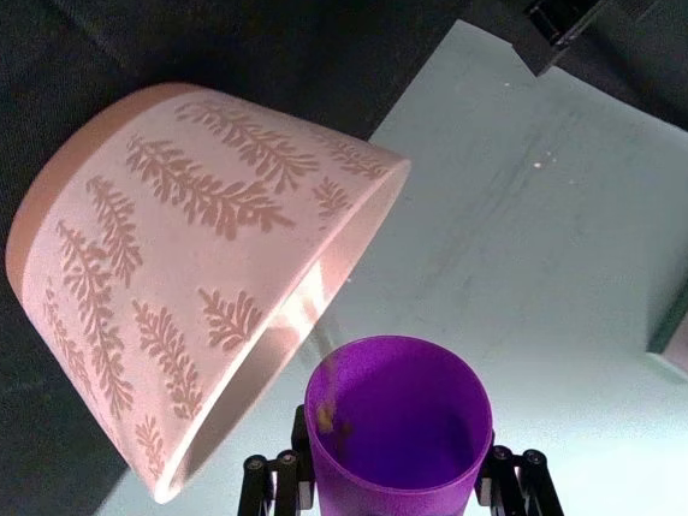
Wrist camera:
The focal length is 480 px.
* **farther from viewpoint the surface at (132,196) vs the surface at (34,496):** The surface at (34,496)
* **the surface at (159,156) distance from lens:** 121 millimeters
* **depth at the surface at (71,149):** 125 millimeters
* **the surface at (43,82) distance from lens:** 110 millimeters
